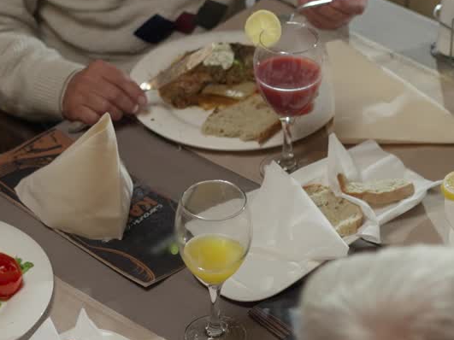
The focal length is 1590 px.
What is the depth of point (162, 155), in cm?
190.8
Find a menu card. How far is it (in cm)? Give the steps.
Pixel: (142, 220)
Opposite edges: (0, 155), (181, 264)
Apparent span = sqrt((181 - 0)^2 + (264 - 155)^2) = 211 px
Physical span: about 23.9 cm
Depth = focal length * physical span / apparent span = 1590 * 23.9 / 211 = 180.1 cm
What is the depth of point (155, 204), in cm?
182.0
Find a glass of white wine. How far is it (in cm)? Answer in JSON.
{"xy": [213, 256], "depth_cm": 159.6}
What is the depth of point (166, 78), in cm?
200.7
